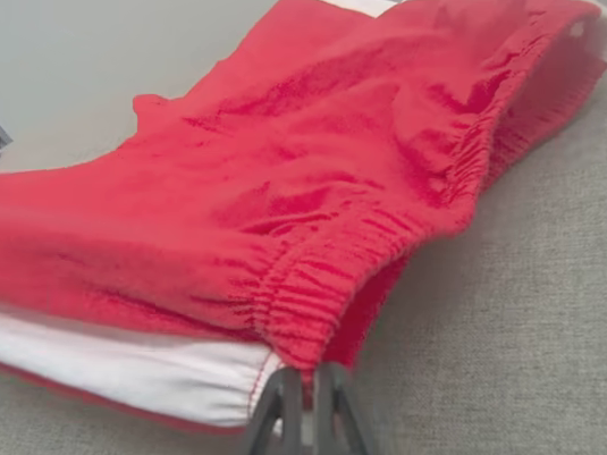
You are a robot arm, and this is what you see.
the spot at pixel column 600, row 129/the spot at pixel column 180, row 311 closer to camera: The spot at pixel column 180, row 311.
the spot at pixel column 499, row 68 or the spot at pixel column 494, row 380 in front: The spot at pixel column 494, row 380.
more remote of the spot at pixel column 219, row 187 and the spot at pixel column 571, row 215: The spot at pixel column 219, row 187.
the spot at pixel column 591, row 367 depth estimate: 14.6 centimetres.
